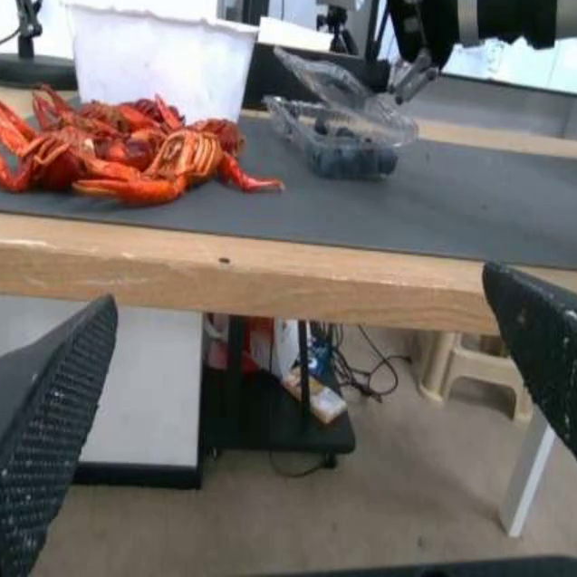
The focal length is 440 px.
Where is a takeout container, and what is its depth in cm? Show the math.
Position in the image: (132, 54)
Edges: (75, 54), (246, 76)
Apparent size = √((246 - 75)² + (76 - 54)²) = 172 px
Actual size ≈ 18.7 cm
Distance from the camera = focal length × actual size / apparent size = 440 × 18.7 / 172 = 47.8 cm
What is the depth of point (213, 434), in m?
1.171
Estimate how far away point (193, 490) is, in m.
1.125
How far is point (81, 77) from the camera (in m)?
0.478
